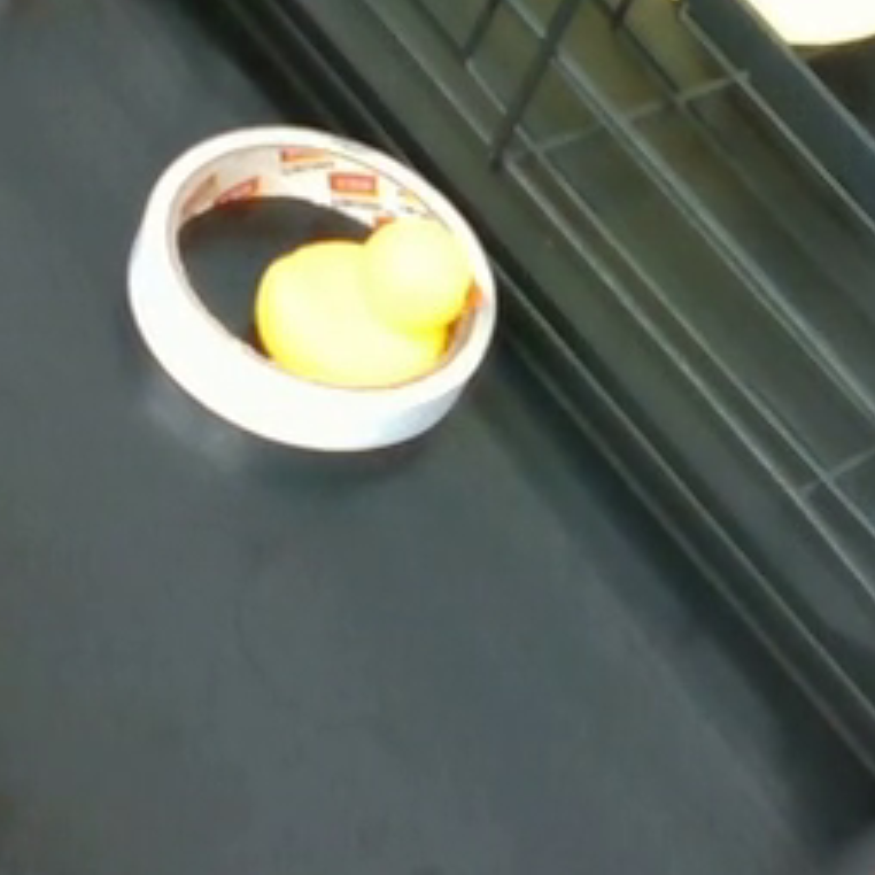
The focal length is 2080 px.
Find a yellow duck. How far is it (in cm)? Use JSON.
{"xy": [353, 315], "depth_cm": 52.3}
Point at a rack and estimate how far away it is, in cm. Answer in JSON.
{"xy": [842, 301], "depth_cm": 63.2}
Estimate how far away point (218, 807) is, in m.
0.454
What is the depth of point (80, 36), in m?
0.575
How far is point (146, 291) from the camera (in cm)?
51.7
